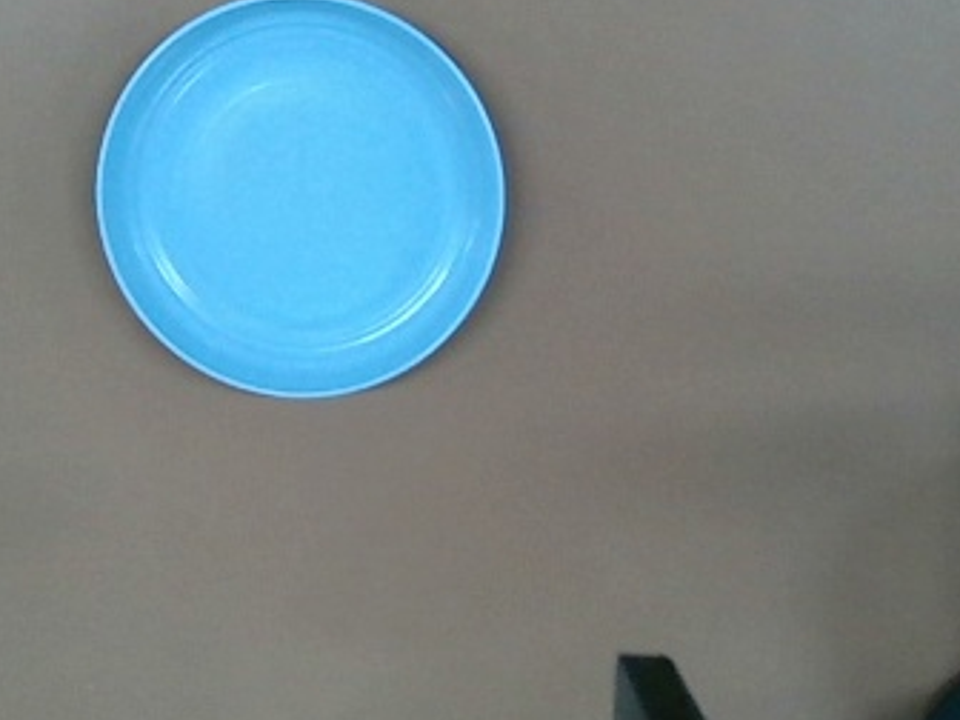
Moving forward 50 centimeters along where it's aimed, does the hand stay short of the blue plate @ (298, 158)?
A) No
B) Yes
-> A
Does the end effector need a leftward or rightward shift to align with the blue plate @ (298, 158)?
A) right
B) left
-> B
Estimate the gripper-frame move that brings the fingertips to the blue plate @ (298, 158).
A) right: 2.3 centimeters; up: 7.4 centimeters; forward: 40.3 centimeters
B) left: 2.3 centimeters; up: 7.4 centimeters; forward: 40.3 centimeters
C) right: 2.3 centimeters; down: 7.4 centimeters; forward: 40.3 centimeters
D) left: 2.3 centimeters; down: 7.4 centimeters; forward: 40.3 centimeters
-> B
